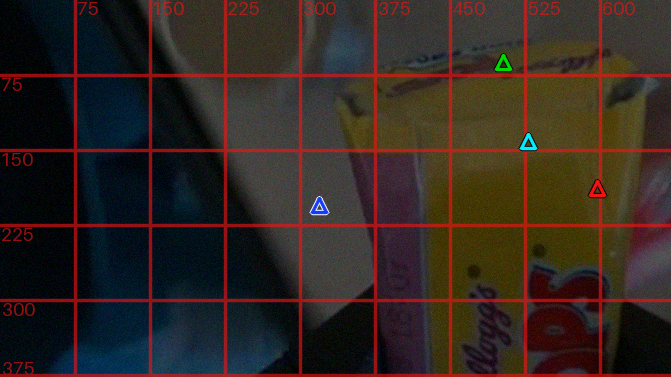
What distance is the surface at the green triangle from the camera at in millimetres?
around 86 millimeters

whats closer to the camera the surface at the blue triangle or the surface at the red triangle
the surface at the red triangle

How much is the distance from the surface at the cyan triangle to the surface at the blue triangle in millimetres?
around 279 millimeters

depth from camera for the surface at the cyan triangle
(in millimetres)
around 73 millimeters

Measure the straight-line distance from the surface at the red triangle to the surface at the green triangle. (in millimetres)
around 24 millimeters

